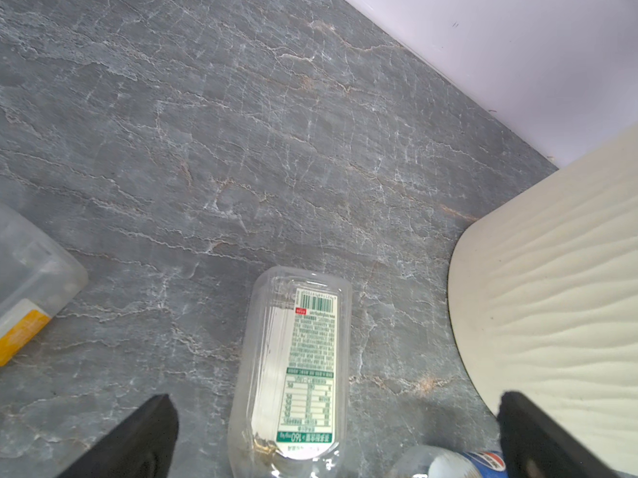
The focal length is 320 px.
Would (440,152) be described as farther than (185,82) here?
Yes

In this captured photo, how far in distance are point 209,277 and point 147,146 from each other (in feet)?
0.334

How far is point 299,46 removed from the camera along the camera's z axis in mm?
338

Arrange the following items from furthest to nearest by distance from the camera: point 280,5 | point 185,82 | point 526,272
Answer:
point 280,5, point 185,82, point 526,272

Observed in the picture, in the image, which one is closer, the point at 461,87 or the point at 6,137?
the point at 6,137

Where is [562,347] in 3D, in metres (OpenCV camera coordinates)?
(0.156, 0.065, 0.205)

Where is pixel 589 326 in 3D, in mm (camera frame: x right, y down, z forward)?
(161, 48, 189)

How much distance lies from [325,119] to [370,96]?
7.4 cm

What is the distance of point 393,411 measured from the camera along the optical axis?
0.250m

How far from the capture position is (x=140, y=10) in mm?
277

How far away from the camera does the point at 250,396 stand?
0.562 ft

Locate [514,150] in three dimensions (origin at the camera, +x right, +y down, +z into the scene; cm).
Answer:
(27.2, -11.5, 44.1)

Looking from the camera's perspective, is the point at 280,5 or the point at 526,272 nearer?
the point at 526,272

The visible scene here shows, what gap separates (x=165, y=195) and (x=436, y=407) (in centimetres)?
25.9

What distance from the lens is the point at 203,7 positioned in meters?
0.305

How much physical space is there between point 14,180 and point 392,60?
378mm

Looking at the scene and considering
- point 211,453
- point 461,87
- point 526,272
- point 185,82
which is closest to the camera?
point 211,453

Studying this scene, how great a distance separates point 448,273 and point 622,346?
14.9cm

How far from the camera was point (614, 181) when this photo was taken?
0.189 meters

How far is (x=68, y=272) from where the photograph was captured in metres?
0.177

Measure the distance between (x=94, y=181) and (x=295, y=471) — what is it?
206 millimetres

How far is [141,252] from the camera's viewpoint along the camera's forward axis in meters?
0.218

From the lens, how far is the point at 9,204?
0.654 ft
